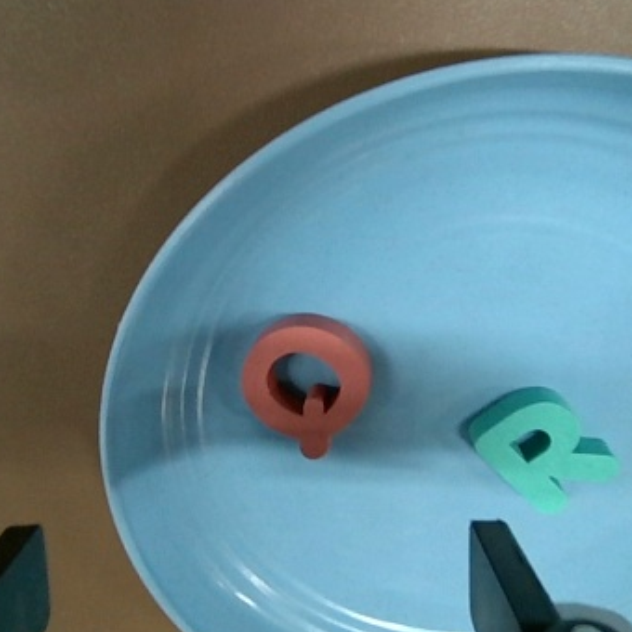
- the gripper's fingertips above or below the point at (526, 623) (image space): above
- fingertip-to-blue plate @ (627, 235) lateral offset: right: 0.085m
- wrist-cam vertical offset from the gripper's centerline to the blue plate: up: 0.067m
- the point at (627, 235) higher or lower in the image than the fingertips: higher
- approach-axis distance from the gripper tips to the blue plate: 0.010m
